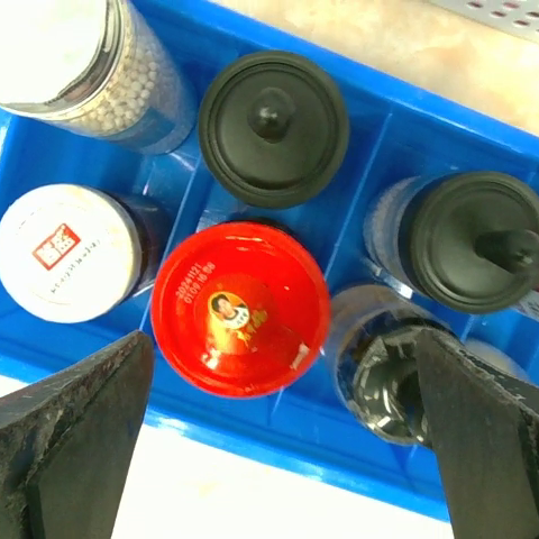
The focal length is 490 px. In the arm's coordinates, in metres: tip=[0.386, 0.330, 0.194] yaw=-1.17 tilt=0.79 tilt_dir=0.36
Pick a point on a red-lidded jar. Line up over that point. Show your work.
Red-lidded jar: pixel (239, 292)
Spot straight below the gripper: (283, 322)
Offset right in the picture ≈ -0.016 m
Offset up in the picture ≈ 0.011 m
Picture right, in the arm's axes = (cos(yaw), sin(yaw)) = (cos(-1.17), sin(-1.17)) = (0.390, -0.921)
Picture up, in the arm's axes = (-sin(yaw), cos(yaw)) = (0.921, 0.390)
Move = offset right * picture right + offset up * picture up = -0.016 * (0.390, -0.921) + 0.011 * (0.921, 0.390) = (0.004, 0.019) m
New position = tip + move = (0.386, 0.330) + (0.004, 0.019) = (0.390, 0.349) m
Distance to move = sqrt(0.004^2 + 0.019^2) = 0.019 m
Lined up to begin with (within 0.02 m)? 0.019 < 0.02, so yes
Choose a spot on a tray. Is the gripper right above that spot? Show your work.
Tray: pixel (418, 135)
Spot straight below the gripper: (283, 322)
Offset right in the picture ≈ 0.073 m
Offset up in the picture ≈ 0.085 m
Picture right, in the arm's axes = (cos(yaw), sin(yaw)) = (cos(-1.17), sin(-1.17)) = (0.390, -0.921)
Picture up, in the arm's axes = (-sin(yaw), cos(yaw)) = (0.921, 0.390)
Move = offset right * picture right + offset up * picture up = 0.073 * (0.390, -0.921) + 0.085 * (0.921, 0.390) = (0.107, -0.034) m
New position = tip + move = (0.386, 0.330) + (0.107, -0.034) = (0.493, 0.296) m
Distance to move = sqrt(0.107^2 + (-0.034)^2) = 0.112 m
Lined up (within 0.02 m)? 0.112 >= 0.02, so no
